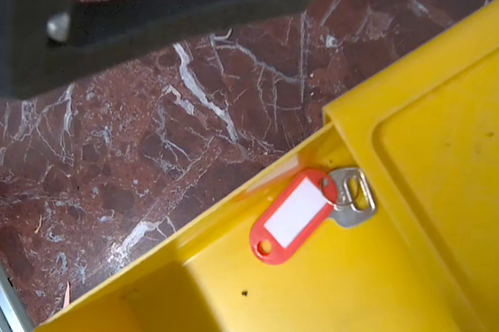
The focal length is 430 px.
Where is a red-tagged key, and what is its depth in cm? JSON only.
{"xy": [295, 214], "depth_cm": 19.8}
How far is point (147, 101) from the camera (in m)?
0.391
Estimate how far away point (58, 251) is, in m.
0.377
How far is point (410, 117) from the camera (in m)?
0.135
